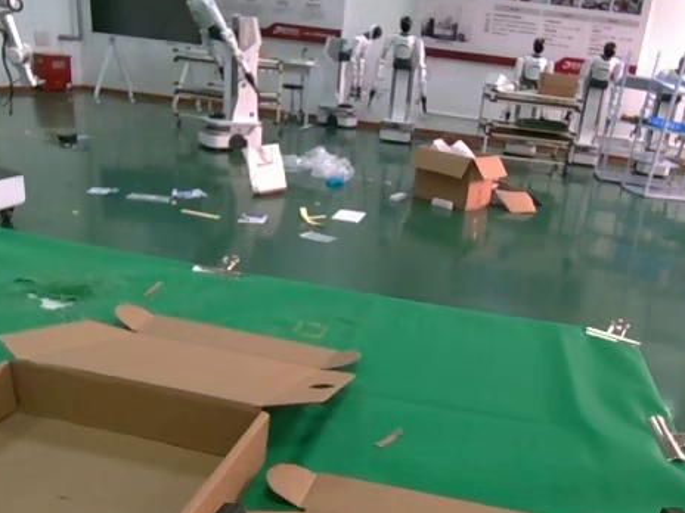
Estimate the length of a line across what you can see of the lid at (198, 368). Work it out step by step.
True size ≈ 31.9 cm
Edges: (16, 333), (330, 394)
Size in the image = √((330 − 16)² + (394 − 333)²) = 320 px
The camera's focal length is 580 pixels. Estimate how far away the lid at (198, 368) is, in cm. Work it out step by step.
Distance from the camera = focal length × true size / size in the image = 580 × 31.9 / 320 = 57.8 cm
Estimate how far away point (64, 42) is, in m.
7.359
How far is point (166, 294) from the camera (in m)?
0.798
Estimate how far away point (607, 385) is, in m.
0.700
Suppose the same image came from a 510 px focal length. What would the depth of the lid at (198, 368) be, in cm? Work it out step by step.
Distance from the camera = focal length × true size / size in the image = 510 × 31.9 / 320 = 50.8 cm
